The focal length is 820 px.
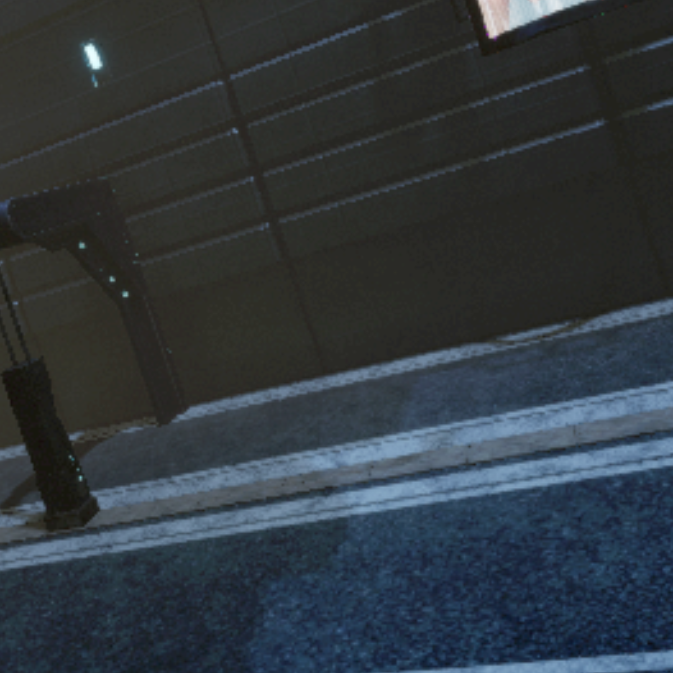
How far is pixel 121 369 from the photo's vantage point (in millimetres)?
16971

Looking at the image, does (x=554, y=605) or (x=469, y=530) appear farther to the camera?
(x=469, y=530)

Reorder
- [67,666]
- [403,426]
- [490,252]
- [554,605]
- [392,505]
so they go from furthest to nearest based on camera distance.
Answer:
[490,252], [403,426], [392,505], [67,666], [554,605]

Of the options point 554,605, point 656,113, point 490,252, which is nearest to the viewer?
point 554,605

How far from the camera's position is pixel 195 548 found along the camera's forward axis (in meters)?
10.4

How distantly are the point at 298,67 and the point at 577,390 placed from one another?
707 cm

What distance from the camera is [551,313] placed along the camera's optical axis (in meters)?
14.8

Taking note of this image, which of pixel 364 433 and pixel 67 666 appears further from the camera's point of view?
pixel 364 433

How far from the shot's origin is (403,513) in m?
9.75

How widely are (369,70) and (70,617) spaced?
9.67 metres

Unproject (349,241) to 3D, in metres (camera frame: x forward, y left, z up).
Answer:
(14.94, -0.16, 1.80)

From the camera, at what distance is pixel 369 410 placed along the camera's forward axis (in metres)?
13.3

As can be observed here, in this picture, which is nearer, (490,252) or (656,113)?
(656,113)

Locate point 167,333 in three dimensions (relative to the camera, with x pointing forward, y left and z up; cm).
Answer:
(1649, 350, 12)

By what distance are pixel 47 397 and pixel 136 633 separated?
426cm

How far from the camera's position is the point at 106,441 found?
16.2 meters

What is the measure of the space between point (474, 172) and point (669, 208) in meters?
3.05

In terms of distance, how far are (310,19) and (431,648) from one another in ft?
34.9

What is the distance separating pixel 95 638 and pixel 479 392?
20.9ft

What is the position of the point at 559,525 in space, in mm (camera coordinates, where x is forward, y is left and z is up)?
(8604, -2029, -1702)

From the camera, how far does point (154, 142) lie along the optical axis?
1511 centimetres

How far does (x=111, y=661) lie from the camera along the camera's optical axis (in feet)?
27.8

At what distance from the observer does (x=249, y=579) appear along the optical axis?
9274 mm
